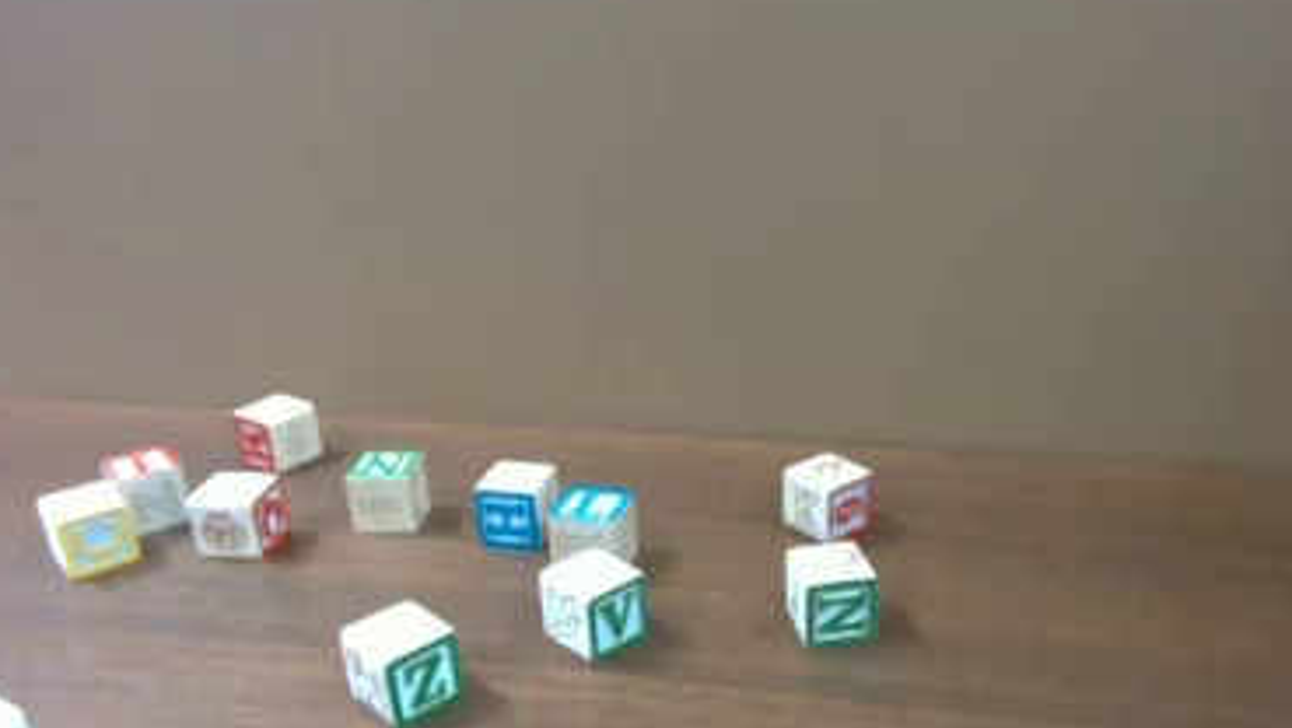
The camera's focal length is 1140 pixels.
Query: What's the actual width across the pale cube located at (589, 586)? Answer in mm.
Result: 41
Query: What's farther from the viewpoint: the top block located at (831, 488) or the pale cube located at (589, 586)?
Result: top block
